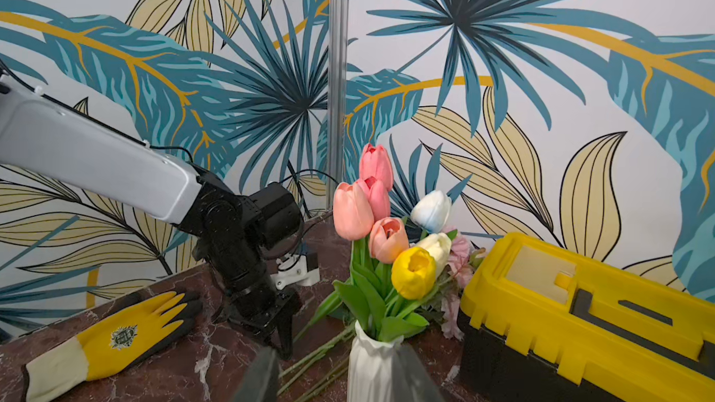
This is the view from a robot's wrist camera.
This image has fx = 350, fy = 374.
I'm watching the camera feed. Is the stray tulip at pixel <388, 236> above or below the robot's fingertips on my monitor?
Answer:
Above.
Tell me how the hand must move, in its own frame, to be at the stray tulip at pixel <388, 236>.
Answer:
Right by 0.043 m; down by 0.087 m; forward by 0.168 m.
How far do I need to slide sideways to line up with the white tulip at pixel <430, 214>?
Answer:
Right by 0.093 m.
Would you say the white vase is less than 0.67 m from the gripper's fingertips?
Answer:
Yes.
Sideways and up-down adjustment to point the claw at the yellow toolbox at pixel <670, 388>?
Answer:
Right by 0.326 m; down by 0.244 m.
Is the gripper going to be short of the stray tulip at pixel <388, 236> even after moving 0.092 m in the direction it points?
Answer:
Yes.
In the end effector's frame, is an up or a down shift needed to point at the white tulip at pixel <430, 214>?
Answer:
Down.
